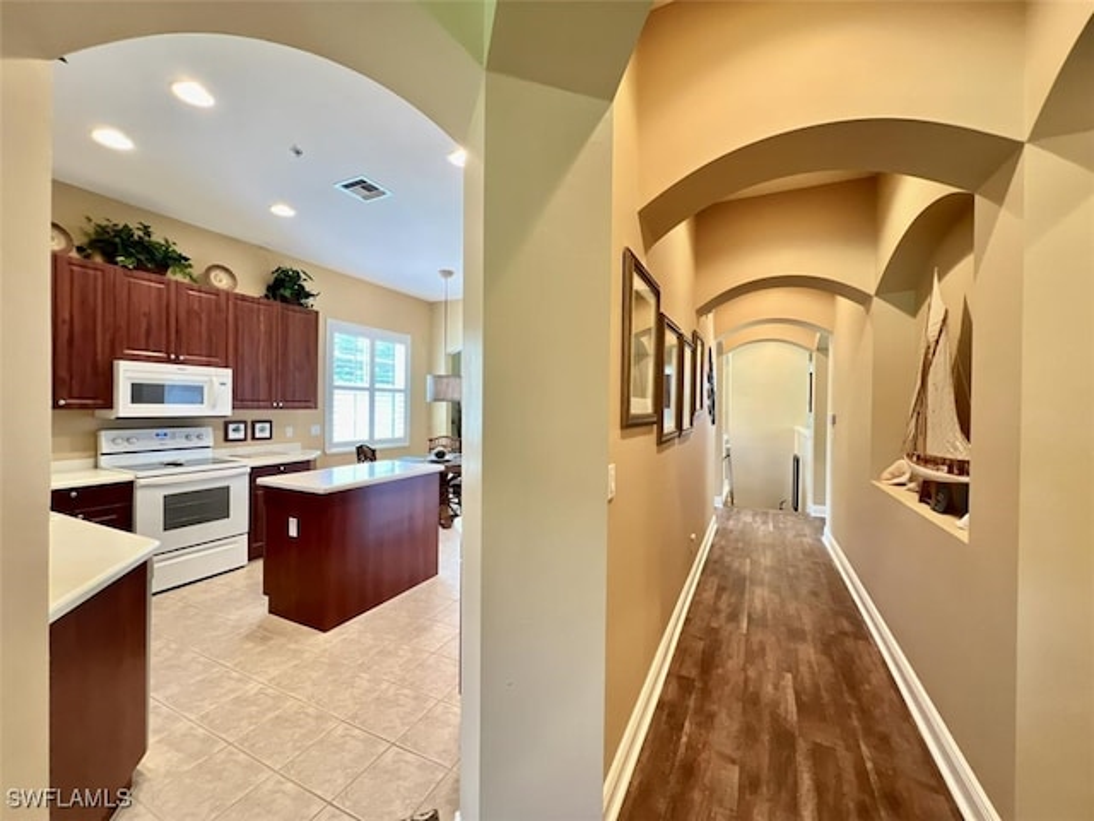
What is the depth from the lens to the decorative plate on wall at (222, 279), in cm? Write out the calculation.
Opposite edges: (203, 271), (237, 284)
Real span parallel to the image plane ≈ 34.7 cm
Apparent span = √((237 − 203)² + (284 − 271)²) = 36 px
Focal length ≈ 440 px
Depth = focal length × real span / apparent span = 440 × 34.7 / 36 = 424.1 cm
